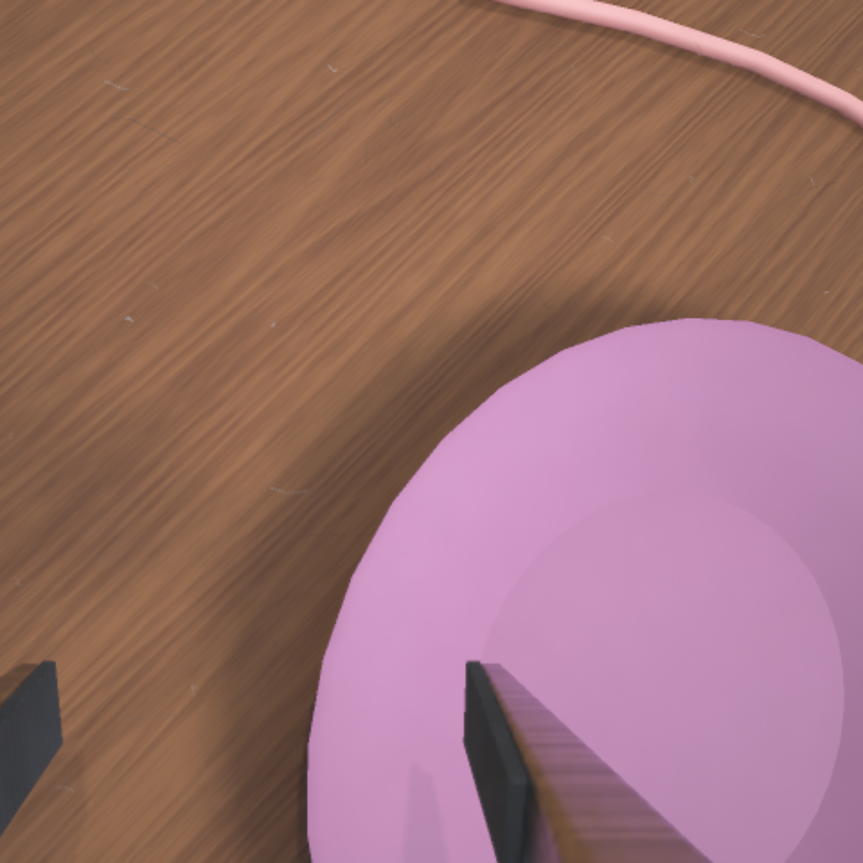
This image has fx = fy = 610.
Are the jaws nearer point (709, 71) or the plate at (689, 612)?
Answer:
The plate.
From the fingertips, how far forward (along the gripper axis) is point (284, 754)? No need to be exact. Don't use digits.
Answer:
Four centimetres.
